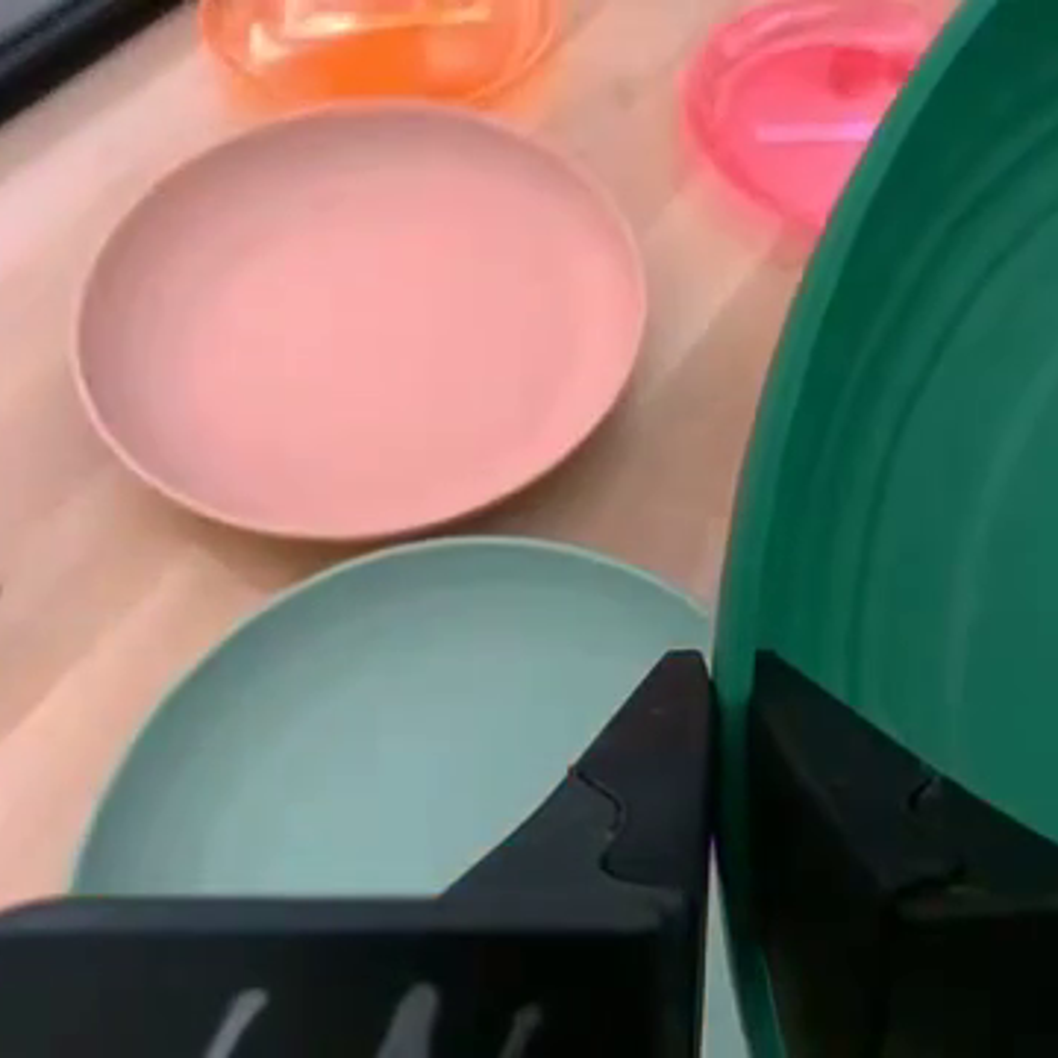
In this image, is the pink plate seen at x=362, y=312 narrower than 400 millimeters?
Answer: Yes
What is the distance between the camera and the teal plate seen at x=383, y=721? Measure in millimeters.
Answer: 282
